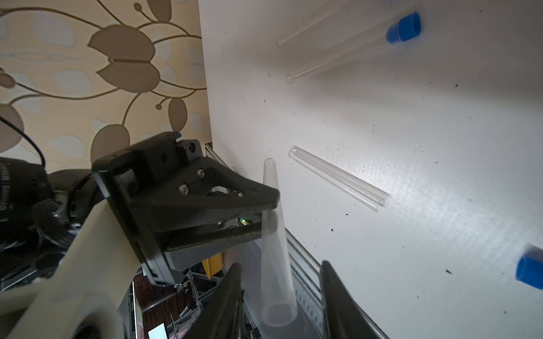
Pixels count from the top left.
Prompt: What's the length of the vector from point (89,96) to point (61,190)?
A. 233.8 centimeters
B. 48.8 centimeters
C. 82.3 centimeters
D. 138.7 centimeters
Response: B.

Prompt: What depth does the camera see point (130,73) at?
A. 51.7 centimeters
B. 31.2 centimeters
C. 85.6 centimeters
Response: A.

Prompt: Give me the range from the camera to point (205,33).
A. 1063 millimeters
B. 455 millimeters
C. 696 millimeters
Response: B.

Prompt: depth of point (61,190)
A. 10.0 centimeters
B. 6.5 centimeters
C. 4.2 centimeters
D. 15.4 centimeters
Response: D.

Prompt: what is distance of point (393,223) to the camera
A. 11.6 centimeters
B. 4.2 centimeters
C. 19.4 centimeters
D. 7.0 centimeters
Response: C.

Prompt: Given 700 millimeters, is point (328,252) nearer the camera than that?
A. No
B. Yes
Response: B.

